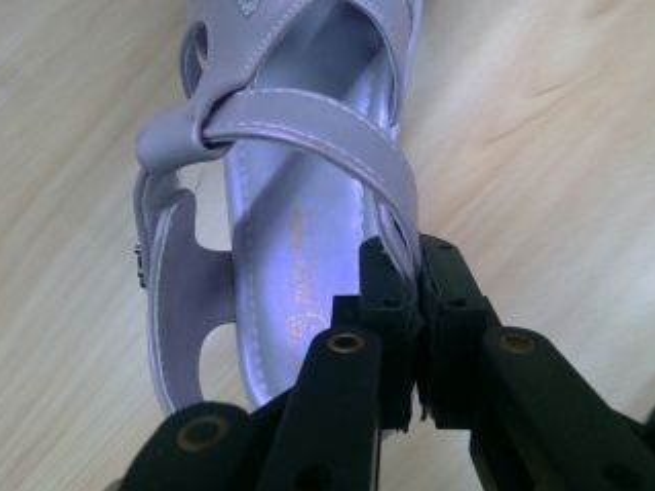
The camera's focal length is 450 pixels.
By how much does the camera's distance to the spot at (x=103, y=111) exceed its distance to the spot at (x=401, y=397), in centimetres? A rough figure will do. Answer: 12
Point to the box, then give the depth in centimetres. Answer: Not visible.
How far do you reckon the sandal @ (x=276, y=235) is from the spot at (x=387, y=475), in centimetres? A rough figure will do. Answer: 11
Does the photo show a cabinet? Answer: No.
